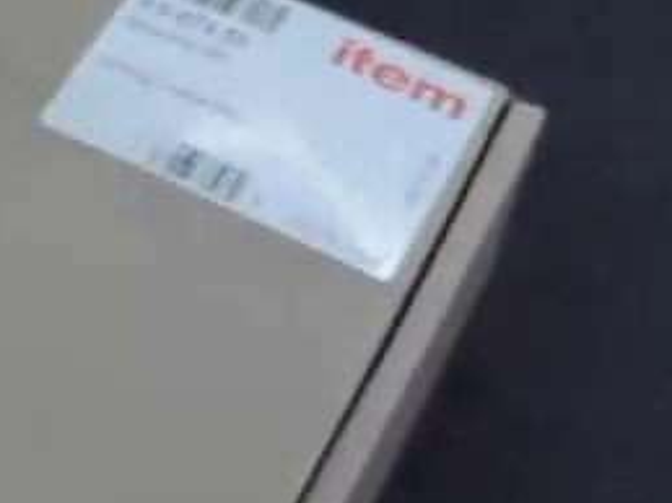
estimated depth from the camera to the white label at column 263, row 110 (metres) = 0.243
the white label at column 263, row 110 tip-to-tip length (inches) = 2.7
